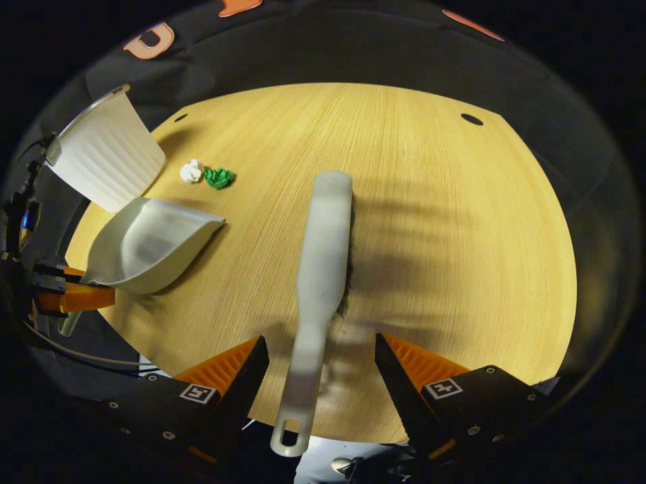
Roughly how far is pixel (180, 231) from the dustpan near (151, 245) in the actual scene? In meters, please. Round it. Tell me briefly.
The 3D distance between pixel (180, 231) and the dustpan near (151, 245) comes to 0.06 meters.
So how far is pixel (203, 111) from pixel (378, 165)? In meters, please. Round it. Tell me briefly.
The direct distance between pixel (203, 111) and pixel (378, 165) works out to 0.51 meters.
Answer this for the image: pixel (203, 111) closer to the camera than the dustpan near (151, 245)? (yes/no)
No.
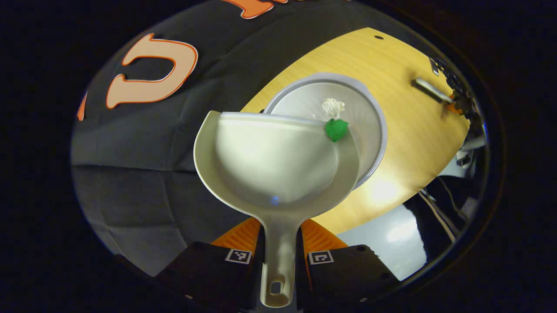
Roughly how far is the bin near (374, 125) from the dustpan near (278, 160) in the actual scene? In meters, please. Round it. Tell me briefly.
The 3D distance between the bin near (374, 125) and the dustpan near (278, 160) comes to 0.17 meters.
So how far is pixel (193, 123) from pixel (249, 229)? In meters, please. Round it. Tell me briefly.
The direct distance between pixel (193, 123) and pixel (249, 229) works out to 0.40 meters.
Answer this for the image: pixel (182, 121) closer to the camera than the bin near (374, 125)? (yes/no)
No.
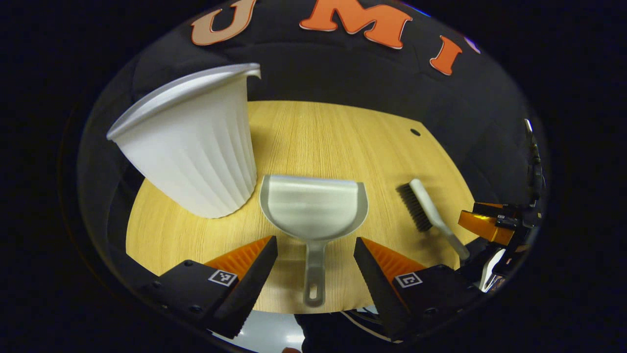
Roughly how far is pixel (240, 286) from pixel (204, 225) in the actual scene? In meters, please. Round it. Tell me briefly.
The 3D distance between pixel (240, 286) and pixel (204, 225) comes to 0.22 meters.
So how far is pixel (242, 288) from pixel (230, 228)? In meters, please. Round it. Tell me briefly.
The direct distance between pixel (242, 288) and pixel (230, 228) works out to 0.19 meters.
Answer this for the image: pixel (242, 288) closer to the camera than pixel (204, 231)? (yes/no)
Yes.
